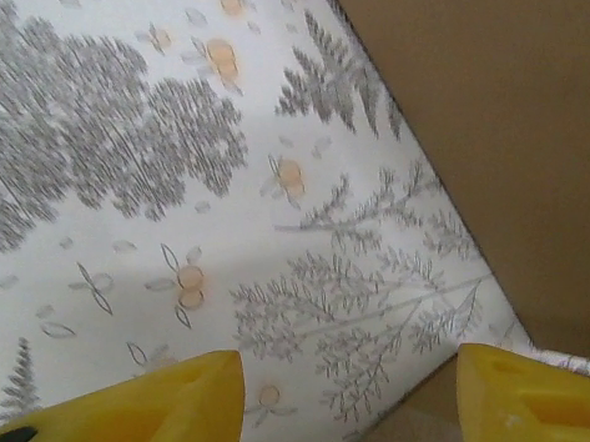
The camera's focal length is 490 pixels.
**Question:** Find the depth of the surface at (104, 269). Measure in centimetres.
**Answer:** 18.8 cm from the camera.

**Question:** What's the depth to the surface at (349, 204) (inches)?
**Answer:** The camera is 9.0 in from the surface at (349, 204).

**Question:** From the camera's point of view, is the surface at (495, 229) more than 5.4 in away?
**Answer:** yes

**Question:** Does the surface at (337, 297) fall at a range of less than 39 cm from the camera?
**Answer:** yes

